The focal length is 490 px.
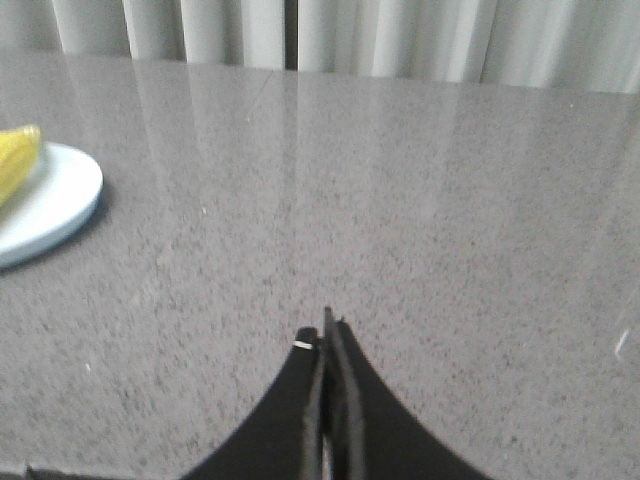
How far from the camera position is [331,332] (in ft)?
0.353

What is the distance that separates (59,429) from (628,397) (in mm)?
300

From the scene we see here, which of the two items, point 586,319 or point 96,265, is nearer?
point 586,319

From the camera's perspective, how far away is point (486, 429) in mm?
254

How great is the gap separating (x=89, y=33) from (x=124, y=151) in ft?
1.254

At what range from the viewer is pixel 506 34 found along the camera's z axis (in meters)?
0.710

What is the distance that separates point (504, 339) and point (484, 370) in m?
0.031

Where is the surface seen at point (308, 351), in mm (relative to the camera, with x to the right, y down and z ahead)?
(-2, 24, 98)

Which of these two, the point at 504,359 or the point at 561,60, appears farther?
the point at 561,60

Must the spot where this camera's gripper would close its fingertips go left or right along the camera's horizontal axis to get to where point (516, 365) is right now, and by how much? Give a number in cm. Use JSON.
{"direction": "right", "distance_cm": 11.3}

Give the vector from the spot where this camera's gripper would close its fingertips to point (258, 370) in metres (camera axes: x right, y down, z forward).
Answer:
(-0.036, 0.048, 0.162)

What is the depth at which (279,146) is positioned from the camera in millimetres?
521

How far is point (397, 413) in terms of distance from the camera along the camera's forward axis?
0.076 metres

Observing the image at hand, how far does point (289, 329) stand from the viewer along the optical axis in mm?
305

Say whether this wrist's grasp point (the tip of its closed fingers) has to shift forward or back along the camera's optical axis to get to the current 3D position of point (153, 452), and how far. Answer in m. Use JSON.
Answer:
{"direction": "forward", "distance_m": 0.120}

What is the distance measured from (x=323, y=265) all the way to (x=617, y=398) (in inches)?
7.62

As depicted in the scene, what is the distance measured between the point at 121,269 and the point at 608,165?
0.479m

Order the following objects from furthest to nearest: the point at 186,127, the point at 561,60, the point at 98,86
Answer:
1. the point at 561,60
2. the point at 98,86
3. the point at 186,127

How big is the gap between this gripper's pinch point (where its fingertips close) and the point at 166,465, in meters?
0.158

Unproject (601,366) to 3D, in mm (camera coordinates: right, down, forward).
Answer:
(167, 81, 292)

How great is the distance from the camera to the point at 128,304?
317mm

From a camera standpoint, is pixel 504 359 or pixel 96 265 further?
pixel 96 265

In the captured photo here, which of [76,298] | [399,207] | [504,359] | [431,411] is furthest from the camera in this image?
[399,207]

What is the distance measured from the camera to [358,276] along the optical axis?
0.349 m

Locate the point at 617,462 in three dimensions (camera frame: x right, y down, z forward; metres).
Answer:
(0.147, 0.114, 0.242)

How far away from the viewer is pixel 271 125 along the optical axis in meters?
0.569

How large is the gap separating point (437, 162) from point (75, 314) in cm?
35.8
